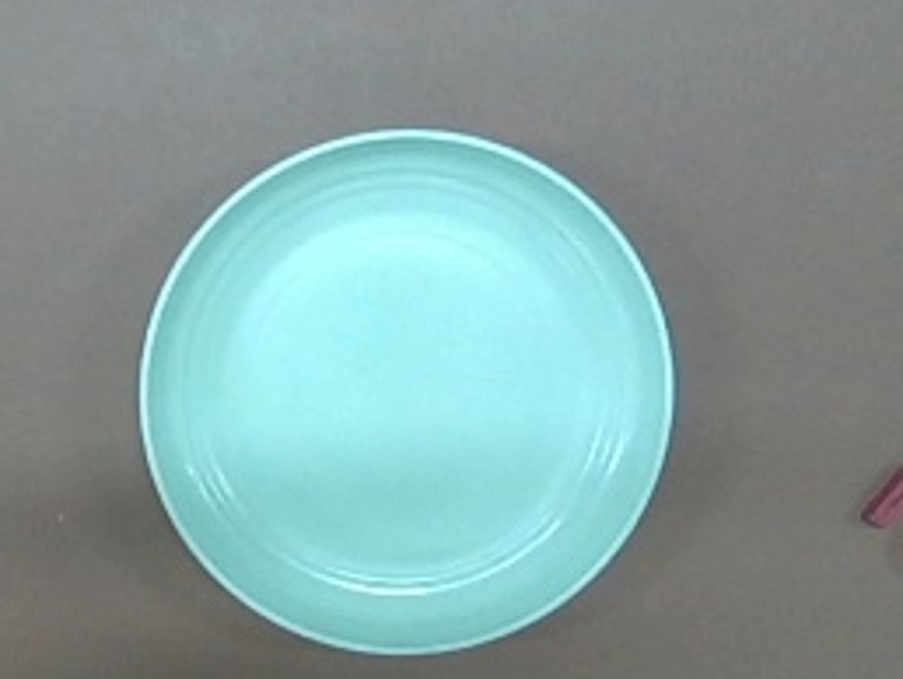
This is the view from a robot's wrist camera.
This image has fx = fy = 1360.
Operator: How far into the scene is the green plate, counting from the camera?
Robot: 52.1cm
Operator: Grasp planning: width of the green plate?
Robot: 19.7cm
